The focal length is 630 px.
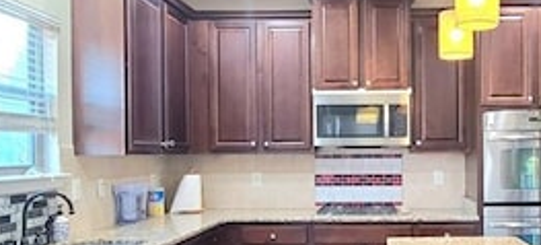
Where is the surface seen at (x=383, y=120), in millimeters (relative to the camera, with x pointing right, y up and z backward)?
(848, 15, -4641)

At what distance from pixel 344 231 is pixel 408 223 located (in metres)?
0.46

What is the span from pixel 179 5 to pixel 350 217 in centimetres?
194

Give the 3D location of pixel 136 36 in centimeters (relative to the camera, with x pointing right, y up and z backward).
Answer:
(-76, 50, -393)

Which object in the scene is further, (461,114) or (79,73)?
(461,114)

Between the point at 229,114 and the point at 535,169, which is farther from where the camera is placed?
the point at 229,114

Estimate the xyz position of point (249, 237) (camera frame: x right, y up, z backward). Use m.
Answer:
(-0.13, -0.83, -4.57)

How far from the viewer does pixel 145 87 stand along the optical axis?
403cm

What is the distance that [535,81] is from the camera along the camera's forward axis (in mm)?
4235

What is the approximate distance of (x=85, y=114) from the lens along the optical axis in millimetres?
3796

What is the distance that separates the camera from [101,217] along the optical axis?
405cm

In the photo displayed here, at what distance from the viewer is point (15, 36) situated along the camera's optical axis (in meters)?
3.39

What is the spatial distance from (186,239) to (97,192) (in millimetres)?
675

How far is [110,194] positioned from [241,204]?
52.8 inches

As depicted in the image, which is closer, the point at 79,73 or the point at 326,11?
the point at 79,73

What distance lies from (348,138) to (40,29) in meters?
2.18

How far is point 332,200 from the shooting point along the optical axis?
16.8ft

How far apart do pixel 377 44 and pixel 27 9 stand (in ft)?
7.78

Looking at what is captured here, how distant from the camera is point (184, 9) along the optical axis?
15.8 ft

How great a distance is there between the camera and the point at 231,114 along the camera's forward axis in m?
5.00

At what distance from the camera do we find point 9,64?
131 inches
